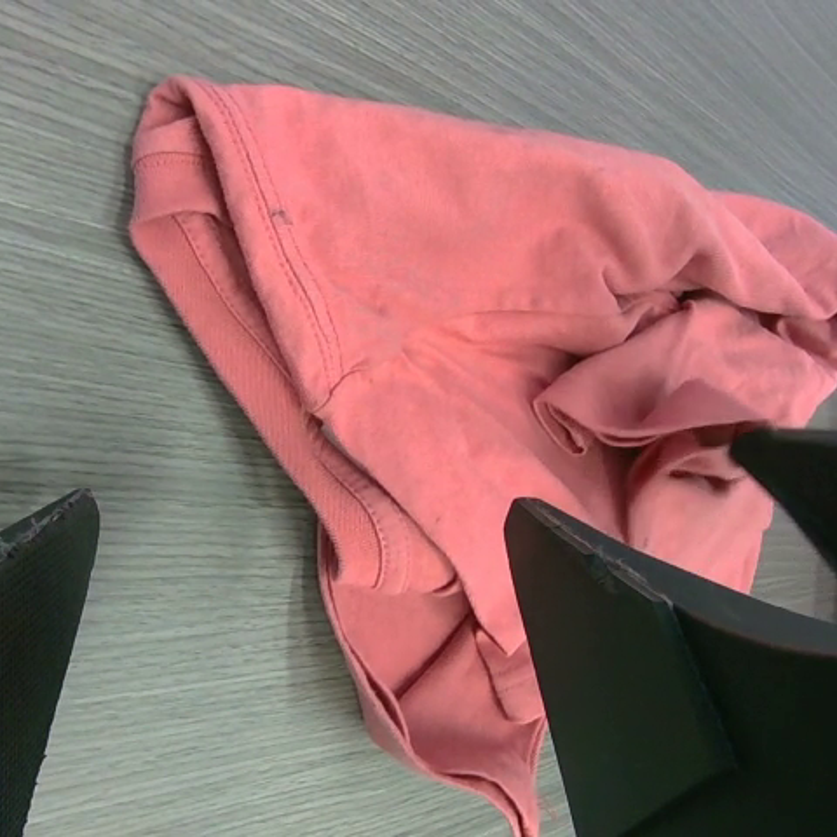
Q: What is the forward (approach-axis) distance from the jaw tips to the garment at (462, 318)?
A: 11.0 centimetres
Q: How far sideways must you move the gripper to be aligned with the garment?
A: right: 5.6 centimetres
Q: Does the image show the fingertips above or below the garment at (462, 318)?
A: below
